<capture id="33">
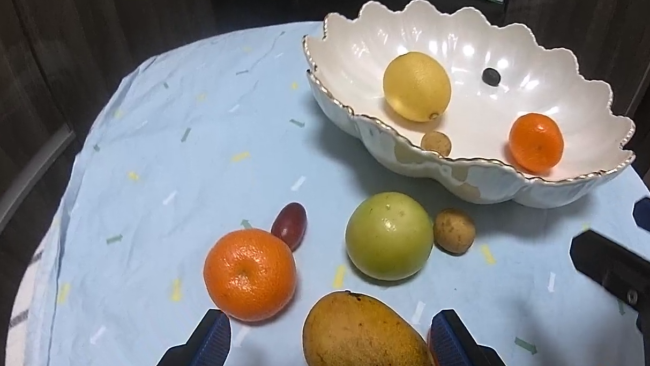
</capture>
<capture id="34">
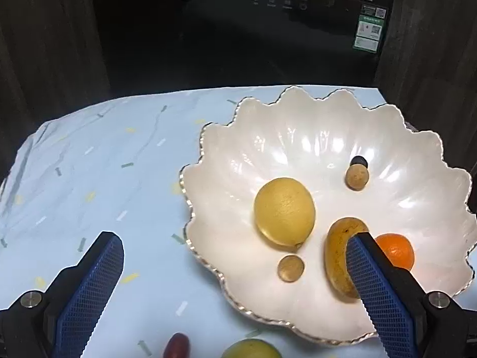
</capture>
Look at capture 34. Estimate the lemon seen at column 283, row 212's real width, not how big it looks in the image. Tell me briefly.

About 5.8 cm across.

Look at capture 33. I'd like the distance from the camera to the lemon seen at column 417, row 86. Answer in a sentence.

The depth is 22.0 cm.

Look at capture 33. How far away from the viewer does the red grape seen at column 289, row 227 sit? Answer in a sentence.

I'd estimate 19.0 cm.

